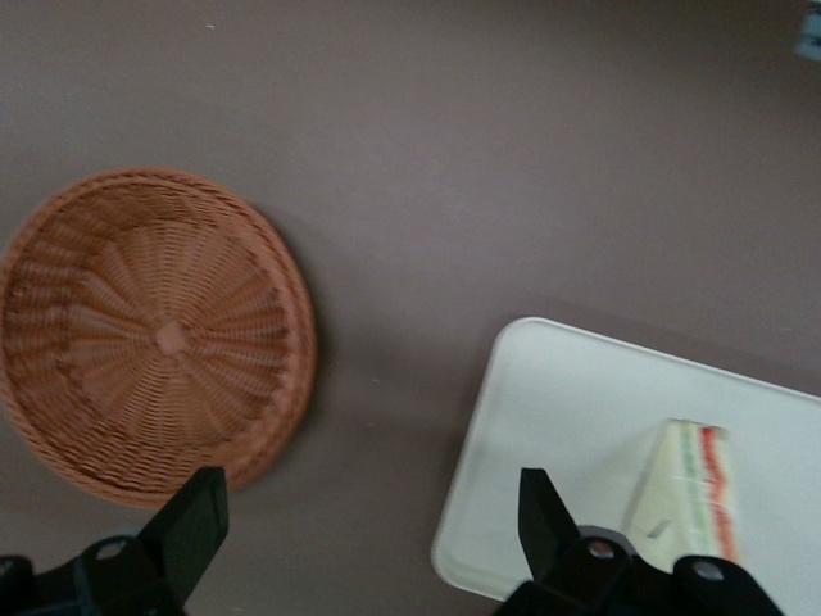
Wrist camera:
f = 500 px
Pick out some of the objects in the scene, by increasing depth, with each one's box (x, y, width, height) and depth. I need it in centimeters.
white plastic tray: [432, 318, 389, 298]; 45.1 cm
brown wicker basket: [0, 168, 316, 339]; 46.2 cm

